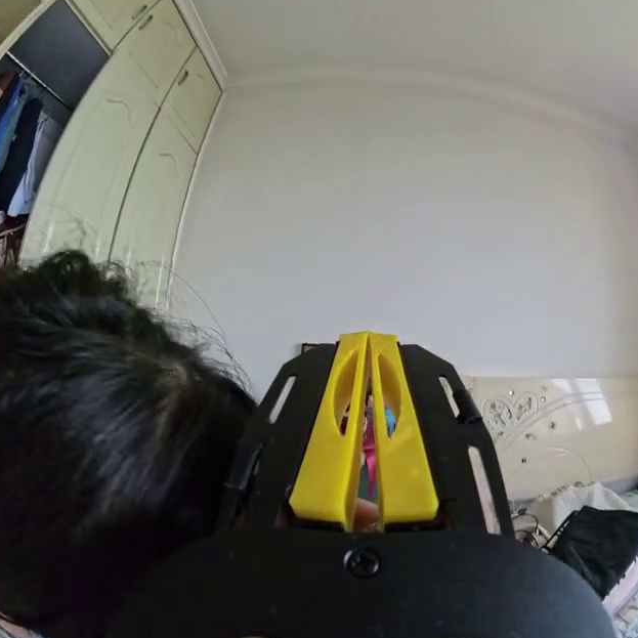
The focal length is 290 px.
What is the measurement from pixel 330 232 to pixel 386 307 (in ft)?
1.614

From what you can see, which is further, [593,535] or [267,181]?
[267,181]

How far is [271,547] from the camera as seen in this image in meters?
0.045

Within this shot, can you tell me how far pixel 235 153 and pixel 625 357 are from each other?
8.902 feet

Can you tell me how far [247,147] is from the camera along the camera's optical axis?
65.03 inches

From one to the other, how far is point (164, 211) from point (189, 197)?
192 mm

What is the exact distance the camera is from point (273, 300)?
5.010ft

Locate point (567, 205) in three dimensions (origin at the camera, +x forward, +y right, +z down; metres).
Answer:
(1.233, 1.434, -0.721)

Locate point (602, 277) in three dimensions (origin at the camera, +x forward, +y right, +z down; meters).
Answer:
(1.151, 1.627, -0.289)

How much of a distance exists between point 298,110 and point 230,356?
5.126ft

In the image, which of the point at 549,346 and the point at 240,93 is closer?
the point at 549,346

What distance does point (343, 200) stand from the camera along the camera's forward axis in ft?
4.902

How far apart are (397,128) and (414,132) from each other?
0.326 ft

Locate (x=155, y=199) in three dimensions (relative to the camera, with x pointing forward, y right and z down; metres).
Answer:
(1.521, -0.984, -0.705)

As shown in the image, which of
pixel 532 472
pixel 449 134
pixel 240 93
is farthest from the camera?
pixel 240 93

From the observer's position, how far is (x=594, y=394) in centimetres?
105.2

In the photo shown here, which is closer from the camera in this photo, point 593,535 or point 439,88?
point 593,535

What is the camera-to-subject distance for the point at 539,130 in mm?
1302

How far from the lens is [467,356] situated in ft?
4.178

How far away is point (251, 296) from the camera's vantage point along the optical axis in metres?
1.557

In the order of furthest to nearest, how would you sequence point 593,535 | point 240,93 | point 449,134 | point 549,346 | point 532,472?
point 240,93
point 449,134
point 549,346
point 532,472
point 593,535

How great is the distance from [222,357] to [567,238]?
206.8 cm

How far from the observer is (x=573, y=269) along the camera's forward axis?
1.197m
